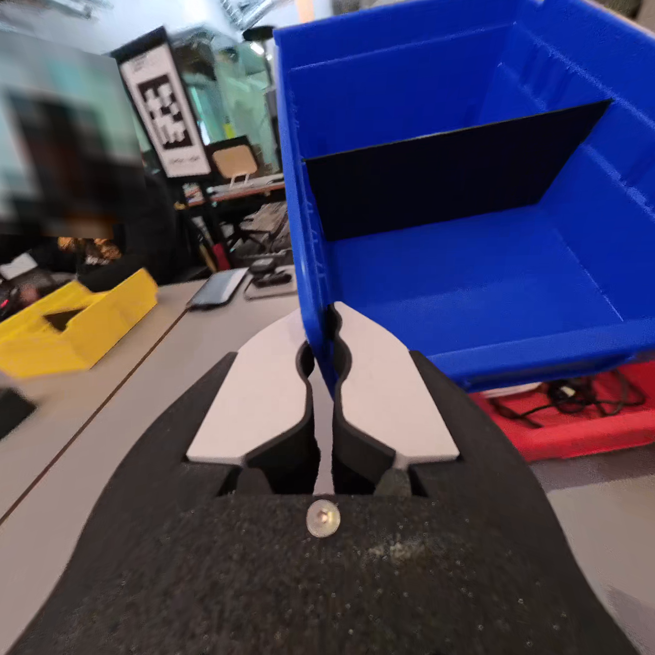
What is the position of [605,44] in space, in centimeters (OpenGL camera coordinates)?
(17.3, 17.7, -17.1)

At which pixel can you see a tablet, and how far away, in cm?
(219, 287), 70.9 cm

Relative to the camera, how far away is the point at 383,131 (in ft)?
0.919

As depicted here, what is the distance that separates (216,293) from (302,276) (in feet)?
2.097

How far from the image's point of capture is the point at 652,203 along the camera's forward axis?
0.157m

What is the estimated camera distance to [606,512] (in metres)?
0.229

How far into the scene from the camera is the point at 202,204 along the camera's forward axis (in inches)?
97.93

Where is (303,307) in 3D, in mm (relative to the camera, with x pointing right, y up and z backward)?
(-9, 7, -103)

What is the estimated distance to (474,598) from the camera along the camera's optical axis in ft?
0.133

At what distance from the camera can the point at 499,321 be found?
0.191 meters

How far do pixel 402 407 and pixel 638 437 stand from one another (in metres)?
0.311

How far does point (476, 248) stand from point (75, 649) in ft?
0.854

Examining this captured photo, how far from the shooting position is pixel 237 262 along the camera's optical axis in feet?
9.379

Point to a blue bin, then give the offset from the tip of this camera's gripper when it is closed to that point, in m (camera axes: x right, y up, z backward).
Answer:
(478, 283), offset (0.115, 0.023, -0.063)

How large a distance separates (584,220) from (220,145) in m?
2.849

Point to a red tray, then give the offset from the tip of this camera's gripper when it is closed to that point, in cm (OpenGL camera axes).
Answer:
(584, 432), offset (22.2, -10.0, -9.2)

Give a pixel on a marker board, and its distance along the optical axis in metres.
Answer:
[163,106], 0.730 metres

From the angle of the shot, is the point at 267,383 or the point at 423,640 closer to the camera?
the point at 423,640

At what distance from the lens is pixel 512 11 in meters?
0.224

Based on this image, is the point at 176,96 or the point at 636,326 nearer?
the point at 636,326

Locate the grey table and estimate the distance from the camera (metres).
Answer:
(124, 390), 0.472 metres

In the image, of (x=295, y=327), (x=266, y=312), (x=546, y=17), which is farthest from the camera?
(x=266, y=312)

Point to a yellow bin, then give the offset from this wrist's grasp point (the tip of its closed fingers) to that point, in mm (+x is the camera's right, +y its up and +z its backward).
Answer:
(71, 329), offset (-492, -14, -386)
